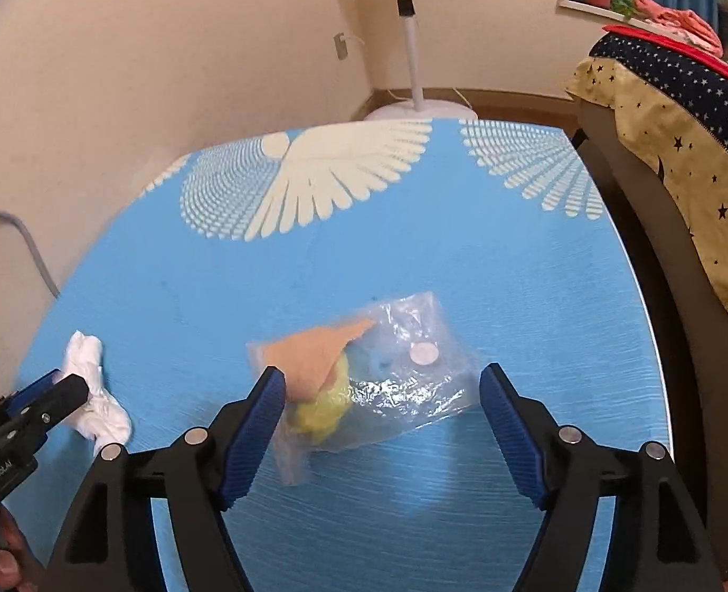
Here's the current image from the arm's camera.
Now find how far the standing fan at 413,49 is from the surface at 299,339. 1.053 meters.
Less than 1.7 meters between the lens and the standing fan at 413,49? Yes.
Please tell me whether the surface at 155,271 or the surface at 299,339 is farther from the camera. The surface at 155,271.
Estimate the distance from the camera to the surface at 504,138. 0.233 meters.
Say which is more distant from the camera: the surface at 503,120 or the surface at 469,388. The surface at 503,120.
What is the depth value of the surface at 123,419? 0.137 meters.
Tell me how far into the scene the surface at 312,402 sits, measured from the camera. 0.118 meters.
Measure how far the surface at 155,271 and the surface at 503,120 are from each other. 1.183 meters.
